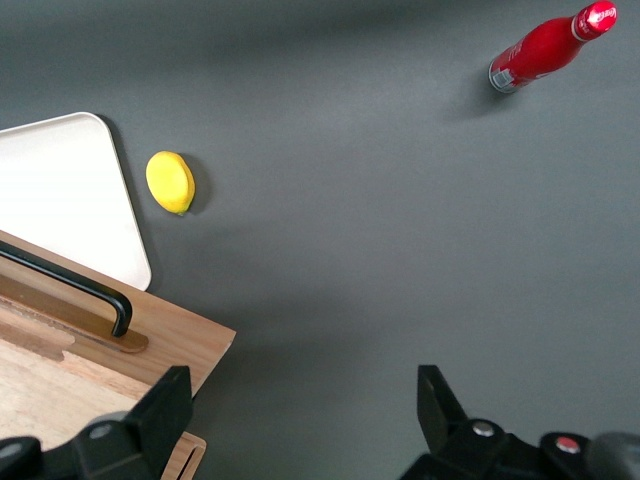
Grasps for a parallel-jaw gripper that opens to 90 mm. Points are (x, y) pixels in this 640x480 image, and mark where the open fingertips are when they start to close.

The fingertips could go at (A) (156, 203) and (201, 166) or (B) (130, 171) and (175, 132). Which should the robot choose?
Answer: A

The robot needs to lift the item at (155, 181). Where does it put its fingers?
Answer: [[143, 183], [199, 156]]

